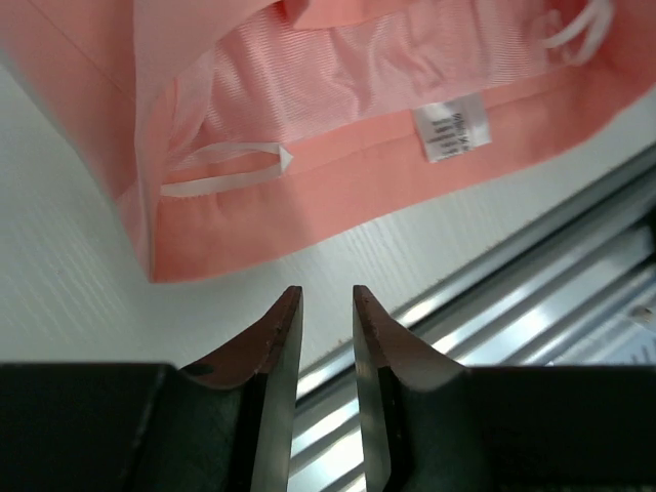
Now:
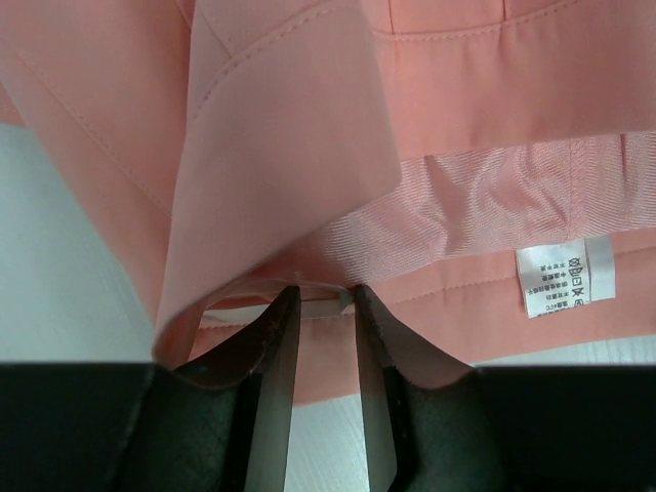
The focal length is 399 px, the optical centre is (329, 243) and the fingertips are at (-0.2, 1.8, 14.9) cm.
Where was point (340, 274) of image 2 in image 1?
[276, 136]
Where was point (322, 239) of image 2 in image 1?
[255, 104]
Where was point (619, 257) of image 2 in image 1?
[489, 111]
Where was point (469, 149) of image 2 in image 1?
[363, 20]
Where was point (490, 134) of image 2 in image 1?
[376, 3]
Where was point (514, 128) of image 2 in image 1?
[394, 1]
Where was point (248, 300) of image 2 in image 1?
[196, 171]
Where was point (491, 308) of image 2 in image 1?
[401, 160]
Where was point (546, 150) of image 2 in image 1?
[421, 20]
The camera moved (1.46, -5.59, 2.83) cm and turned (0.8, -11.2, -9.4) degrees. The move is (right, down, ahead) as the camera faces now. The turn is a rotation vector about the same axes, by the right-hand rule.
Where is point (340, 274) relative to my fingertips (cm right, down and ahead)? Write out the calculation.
Same point in image 1: (276, 136)
Lens distortion: small
Without the rotation = (276, 136) rotated by (-0.8, 11.2, 9.4) degrees = (372, 141)
Disparity in y = 141 − 274 = -133 px
Pixels from centre = 141 − 243 = -102 px
Depth = (focal length × move down − pixels from centre × move ahead) / disparity = (399 × (-5.59) − (-102) × 2.83) / (-133) = (-2230.41 − (-288.66)) / (-133) = -1941.75 / (-133) = 14.6 cm
Right of the camera = (x − centre x) × depth / focal length = (340 − 329) × 14.6 / 399 = 0.4 cm
Down from the camera = (y − centre y) × depth / focal length = (274 − 243) × 14.6 / 399 = 1.1 cm
From the fingertips = (right, down, depth) − fingertips = (0.4, 1.1, 14.6) − (-0.2, 1.8, 14.9) = (0.6, -0.7, -0.3) cm
Between the fingers? yes
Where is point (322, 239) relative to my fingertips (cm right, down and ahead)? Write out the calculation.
Same point in image 1: (255, 104)
Lens distortion: small
Without the rotation = (255, 104) rotated by (-0.8, 11.2, 9.4) degrees = (356, 108)
Disparity in y = 108 − 239 = -131 px
Pixels from centre = 108 − 243 = -135 px
Depth = (focal length × move down − pixels from centre × move ahead) / disparity = (399 × (-5.59) − (-135) × 2.83) / (-131) = (-2230.41 − (-382.05)) / (-131) = -1848.36 / (-131) = 14.1 cm
Right of the camera = (x − centre x) × depth / focal length = (322 − 329) × 14.1 / 399 = -0.2 cm
Down from the camera = (y − centre y) × depth / focal length = (239 − 243) × 14.1 / 399 = -0.1 cm
From the fingertips = (right, down, depth) − fingertips = (-0.2, -0.1, 14.1) − (-0.2, 1.8, 14.9) = (0.0, -1.9, -0.8) cm
Between the fingers? no
